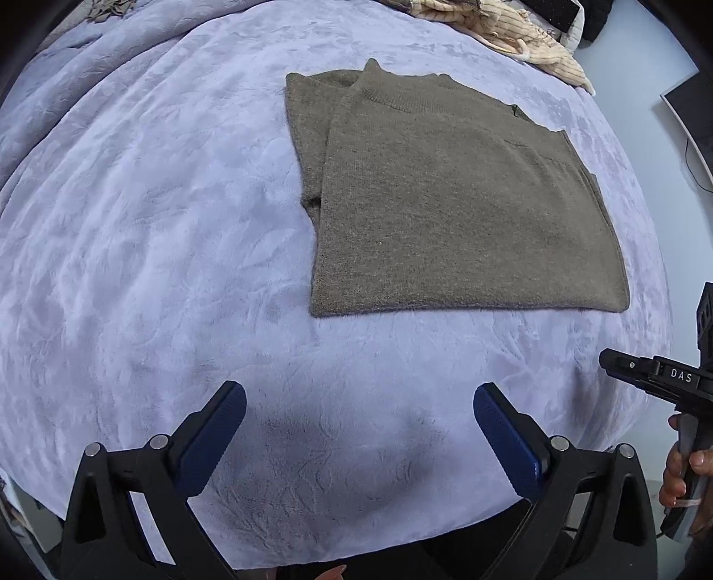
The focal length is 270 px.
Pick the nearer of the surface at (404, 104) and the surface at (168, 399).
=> The surface at (168, 399) is closest.
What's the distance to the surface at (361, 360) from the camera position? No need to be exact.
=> About 18 cm from the camera.
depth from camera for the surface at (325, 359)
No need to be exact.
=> Close to 17 cm.
